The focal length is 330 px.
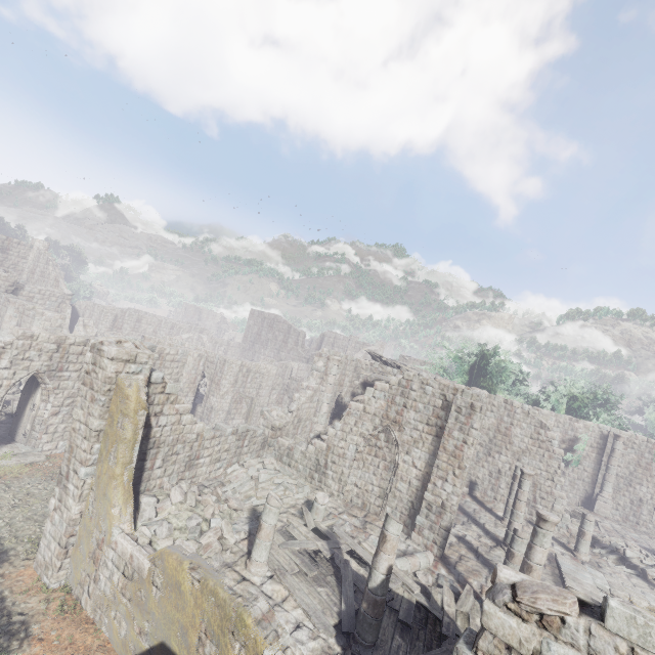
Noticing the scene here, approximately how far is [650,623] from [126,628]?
35.8 feet

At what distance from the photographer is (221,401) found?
27.0 m

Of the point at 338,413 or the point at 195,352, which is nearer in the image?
the point at 195,352

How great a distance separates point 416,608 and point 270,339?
4366cm

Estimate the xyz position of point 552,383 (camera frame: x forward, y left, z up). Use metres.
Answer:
(42.25, -28.98, -7.20)

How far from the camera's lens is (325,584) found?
10.1 metres

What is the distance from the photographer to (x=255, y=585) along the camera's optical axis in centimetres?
950

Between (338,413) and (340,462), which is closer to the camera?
(340,462)

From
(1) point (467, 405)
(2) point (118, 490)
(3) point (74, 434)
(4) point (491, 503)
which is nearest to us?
(2) point (118, 490)

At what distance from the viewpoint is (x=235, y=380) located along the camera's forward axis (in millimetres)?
27828

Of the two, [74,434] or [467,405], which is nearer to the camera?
[74,434]

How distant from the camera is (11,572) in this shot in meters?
9.90

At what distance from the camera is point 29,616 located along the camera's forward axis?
28.6 feet

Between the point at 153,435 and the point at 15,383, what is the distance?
9.21 m

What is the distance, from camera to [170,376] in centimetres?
2277

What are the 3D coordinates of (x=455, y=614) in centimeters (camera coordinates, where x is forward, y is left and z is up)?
(1019, -400, -893)

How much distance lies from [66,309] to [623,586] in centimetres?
4597

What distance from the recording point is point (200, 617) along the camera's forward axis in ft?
24.1

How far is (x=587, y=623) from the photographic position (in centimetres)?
453

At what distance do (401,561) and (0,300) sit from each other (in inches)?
1437

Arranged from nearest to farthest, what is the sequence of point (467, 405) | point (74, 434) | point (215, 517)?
point (74, 434)
point (215, 517)
point (467, 405)

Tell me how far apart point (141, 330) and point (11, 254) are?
15.2 metres

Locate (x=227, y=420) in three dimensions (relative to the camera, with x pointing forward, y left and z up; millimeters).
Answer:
(28281, 8617, -7998)
